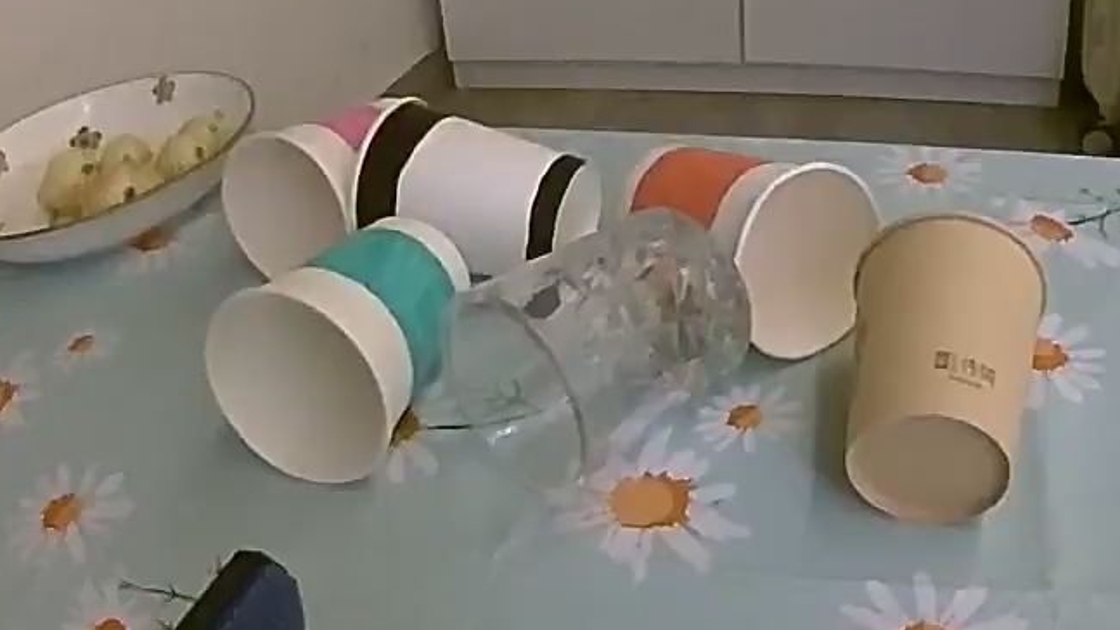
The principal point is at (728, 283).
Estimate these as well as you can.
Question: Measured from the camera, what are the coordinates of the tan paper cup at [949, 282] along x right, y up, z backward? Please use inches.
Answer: (2.9, -0.1, -13.3)

